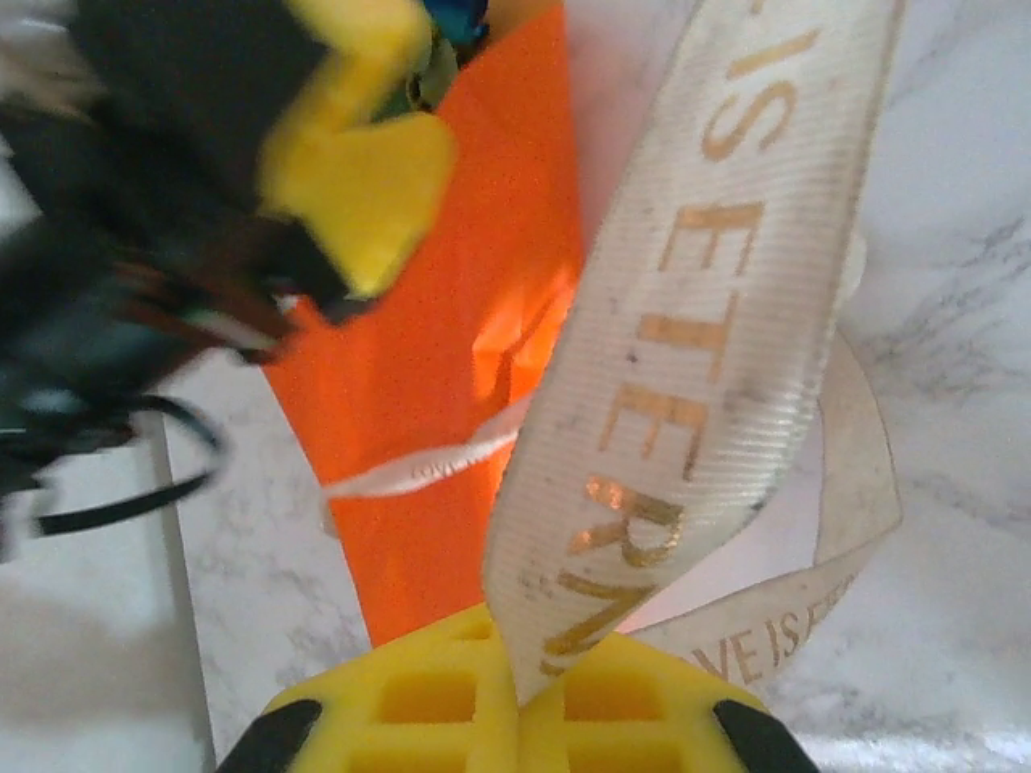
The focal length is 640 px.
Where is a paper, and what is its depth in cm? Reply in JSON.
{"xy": [467, 324], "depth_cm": 33.5}
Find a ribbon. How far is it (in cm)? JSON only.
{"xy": [725, 290], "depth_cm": 5.6}
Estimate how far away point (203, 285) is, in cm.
14.3
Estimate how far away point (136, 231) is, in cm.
13.2
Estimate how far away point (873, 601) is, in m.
0.276
